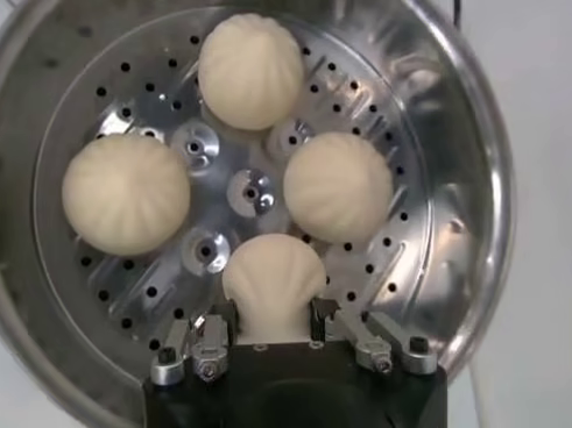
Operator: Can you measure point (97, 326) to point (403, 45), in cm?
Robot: about 27 cm
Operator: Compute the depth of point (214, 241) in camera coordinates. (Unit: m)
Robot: about 0.26 m
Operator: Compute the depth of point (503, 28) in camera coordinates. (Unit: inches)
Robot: about 18 in
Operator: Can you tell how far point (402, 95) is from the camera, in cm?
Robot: about 29 cm
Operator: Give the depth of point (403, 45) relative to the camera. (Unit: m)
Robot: about 0.27 m
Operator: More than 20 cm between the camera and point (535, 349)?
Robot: yes
